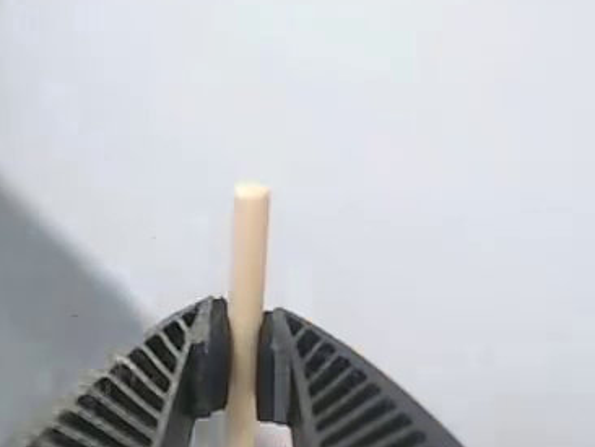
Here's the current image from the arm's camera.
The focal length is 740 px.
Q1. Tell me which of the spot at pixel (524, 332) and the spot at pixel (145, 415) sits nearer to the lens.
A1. That's the spot at pixel (145, 415).

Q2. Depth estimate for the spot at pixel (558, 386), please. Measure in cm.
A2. Depth: 44cm.

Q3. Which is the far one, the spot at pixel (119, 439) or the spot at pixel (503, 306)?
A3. That's the spot at pixel (503, 306).

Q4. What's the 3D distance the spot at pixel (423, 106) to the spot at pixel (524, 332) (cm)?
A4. I get 14cm.

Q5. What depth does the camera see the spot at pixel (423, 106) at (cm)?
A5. Roughly 40cm from the viewpoint.

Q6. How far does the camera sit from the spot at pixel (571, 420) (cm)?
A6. Estimated at 44cm.

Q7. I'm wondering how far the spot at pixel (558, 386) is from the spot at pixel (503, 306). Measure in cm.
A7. Roughly 6cm.

